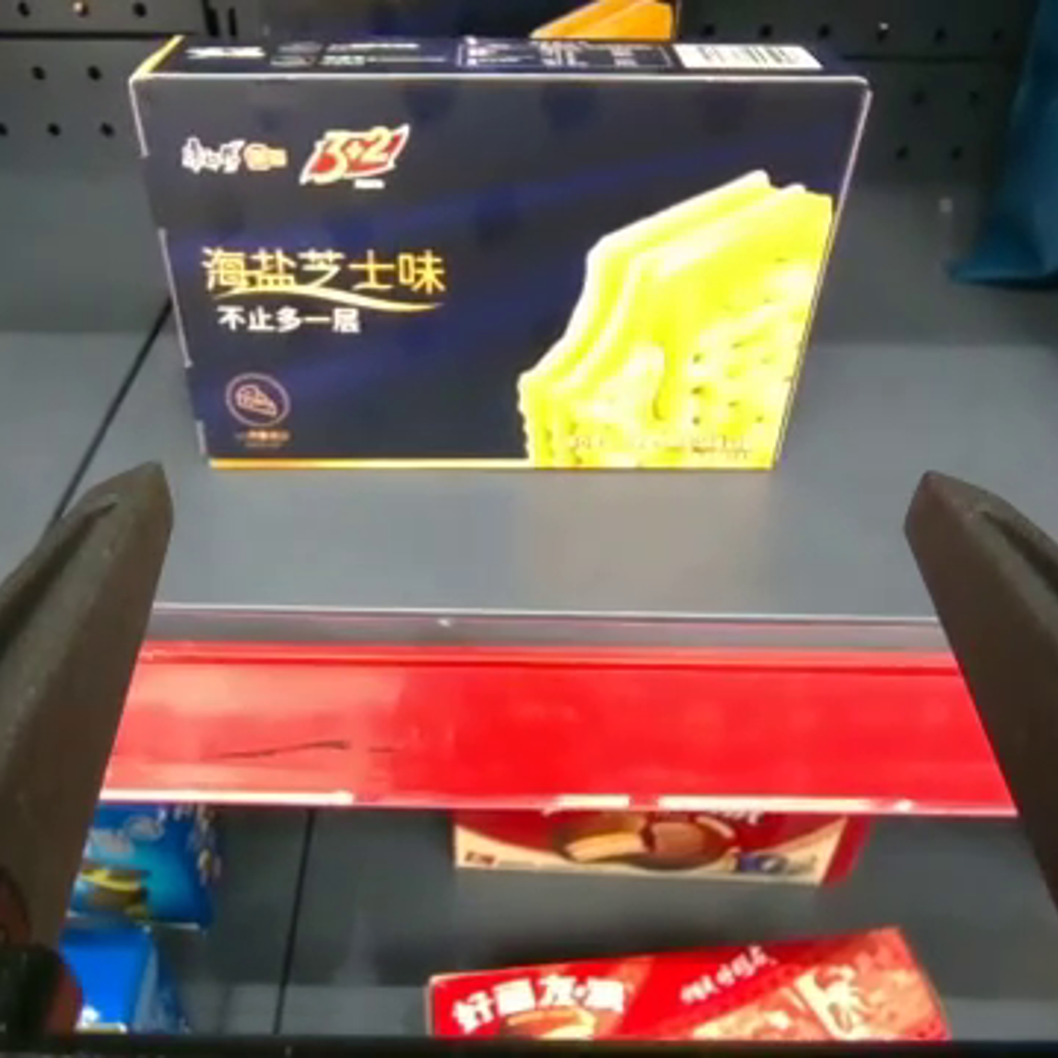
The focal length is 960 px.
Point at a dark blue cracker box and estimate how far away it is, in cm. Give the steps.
Pixel: (498, 265)
Edges: (163, 251), (830, 251)
Apparent size = 830 − 163 = 667 px
True size ≈ 16.6 cm
Depth = focal length × true size ÷ apparent size = 960 × 16.6 ÷ 667 = 23.9 cm
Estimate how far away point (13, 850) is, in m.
0.078
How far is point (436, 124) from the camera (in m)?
0.217
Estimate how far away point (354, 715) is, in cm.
23.4
